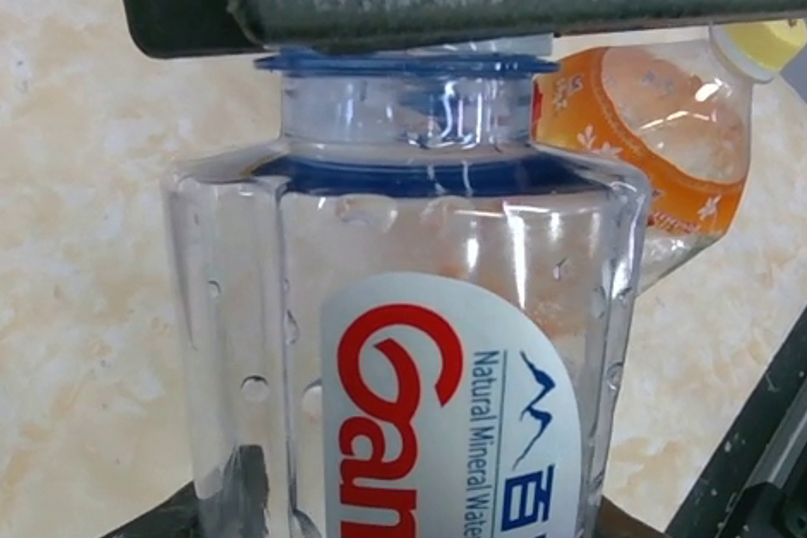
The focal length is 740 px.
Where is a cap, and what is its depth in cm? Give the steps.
Position in the image: (766, 41)
Endpoints: (737, 49), (803, 44)
Size in the image = sqrt((803 - 737)^2 + (49 - 44)^2) = 66 px
Real size ≈ 2.3 cm
Distance from the camera = focal length * real size / size in the image = 740 * 2.3 / 66 = 25.8 cm
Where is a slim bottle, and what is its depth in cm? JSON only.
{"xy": [408, 247], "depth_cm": 7.0}
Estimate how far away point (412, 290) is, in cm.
7.2
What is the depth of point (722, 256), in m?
0.509
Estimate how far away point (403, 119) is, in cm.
7.4
